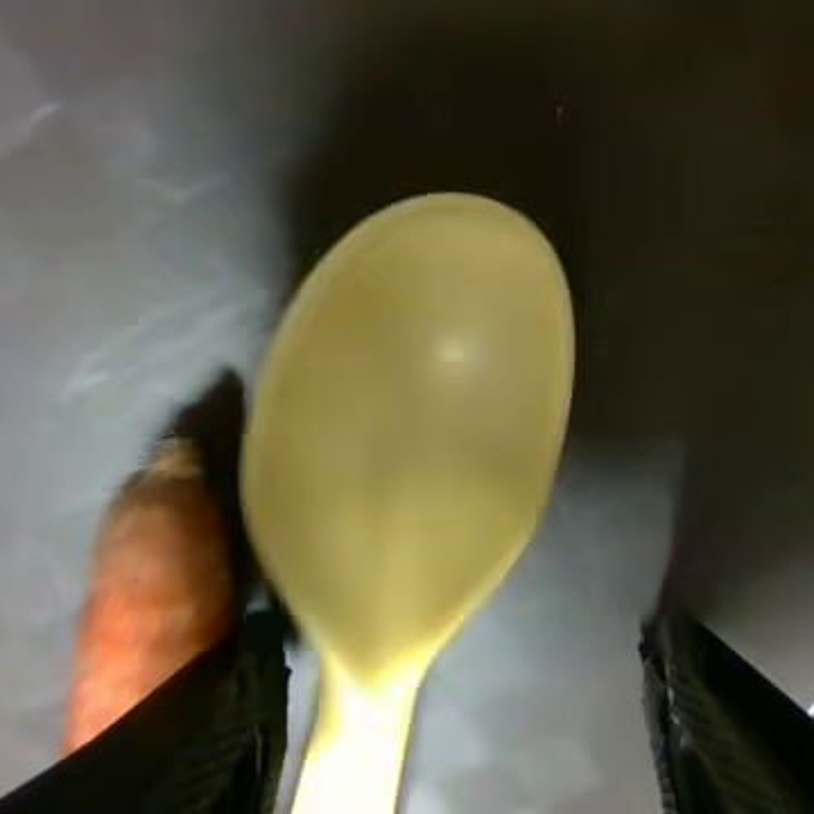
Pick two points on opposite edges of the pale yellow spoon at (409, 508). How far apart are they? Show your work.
Actual size ≈ 3.3 cm
Endpoints: (243, 477), (535, 532)
Apparent size = sqrt((535 - 243)^2 + (532 - 477)^2) = 297 px
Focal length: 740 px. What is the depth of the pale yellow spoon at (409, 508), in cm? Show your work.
Depth = focal length * actual size / apparent size = 740 * 3.3 / 297 = 8.2 cm
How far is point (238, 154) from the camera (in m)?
0.07
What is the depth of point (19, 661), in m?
0.10
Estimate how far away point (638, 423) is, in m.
0.08
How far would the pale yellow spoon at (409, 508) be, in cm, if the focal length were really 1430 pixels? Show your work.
Depth = focal length * actual size / apparent size = 1430 * 3.3 / 297 = 15.9 cm
